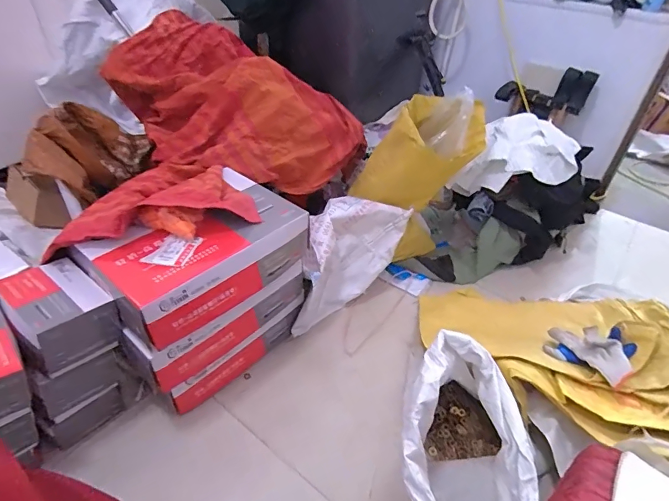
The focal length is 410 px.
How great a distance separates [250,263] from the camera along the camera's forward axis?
79.9 cm

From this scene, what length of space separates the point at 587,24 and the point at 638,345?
1.05 meters

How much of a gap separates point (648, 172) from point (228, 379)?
88.18 inches

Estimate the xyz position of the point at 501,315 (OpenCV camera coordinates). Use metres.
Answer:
(0.442, 0.173, 1.090)

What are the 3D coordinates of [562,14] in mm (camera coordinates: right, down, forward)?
(741, -766, 1352)

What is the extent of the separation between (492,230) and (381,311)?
0.45 metres

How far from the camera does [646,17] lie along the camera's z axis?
49.43 inches

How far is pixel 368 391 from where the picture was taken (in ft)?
3.23

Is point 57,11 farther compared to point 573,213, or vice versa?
point 573,213

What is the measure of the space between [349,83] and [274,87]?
0.67 metres

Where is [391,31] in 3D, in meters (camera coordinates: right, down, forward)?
(0.216, -0.824, 1.568)

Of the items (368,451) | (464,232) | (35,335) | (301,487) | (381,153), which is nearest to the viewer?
(35,335)

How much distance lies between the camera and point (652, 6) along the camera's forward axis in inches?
48.79

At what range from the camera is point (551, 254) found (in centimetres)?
138.4

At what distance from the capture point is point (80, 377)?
2.458 ft

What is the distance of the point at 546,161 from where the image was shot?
119.7cm

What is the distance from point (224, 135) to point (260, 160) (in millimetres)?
108

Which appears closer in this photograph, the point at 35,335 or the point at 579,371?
the point at 35,335

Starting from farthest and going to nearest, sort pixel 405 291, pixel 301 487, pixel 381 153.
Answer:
pixel 405 291 → pixel 381 153 → pixel 301 487

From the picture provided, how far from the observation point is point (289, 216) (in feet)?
2.83

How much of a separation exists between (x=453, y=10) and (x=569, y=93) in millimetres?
522

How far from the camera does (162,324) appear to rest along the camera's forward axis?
70.1 cm

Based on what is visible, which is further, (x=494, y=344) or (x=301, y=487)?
(x=494, y=344)
